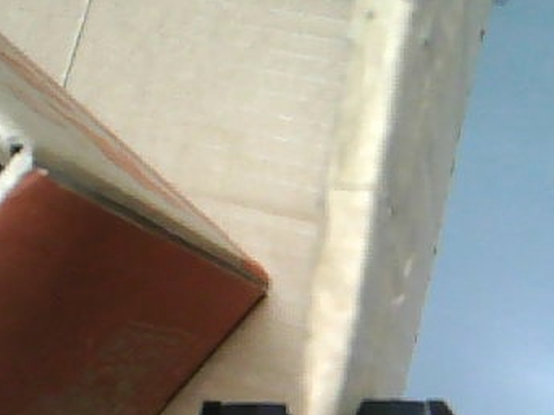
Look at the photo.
Verify: point <402, 349> has smaller depth from the camera than point <330, 20>.
Yes
Point <320, 349> further away than point <63, 326>?
No
Is it the case that point <109, 328> is closer to the camera than point <89, 21>?
Yes
Need depth of point <121, 102> from the camera. Report lengths in centimeters.
Relative to the camera, point <121, 102> sits at a depth of 30.9 cm.
